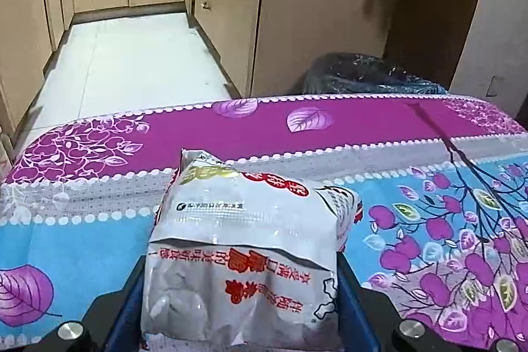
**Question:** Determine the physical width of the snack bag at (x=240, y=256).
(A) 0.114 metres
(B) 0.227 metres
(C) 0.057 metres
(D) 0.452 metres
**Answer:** (C) 0.057 metres

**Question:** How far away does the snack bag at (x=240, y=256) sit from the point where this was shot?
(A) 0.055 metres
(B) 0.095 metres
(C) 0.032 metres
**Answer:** (B) 0.095 metres

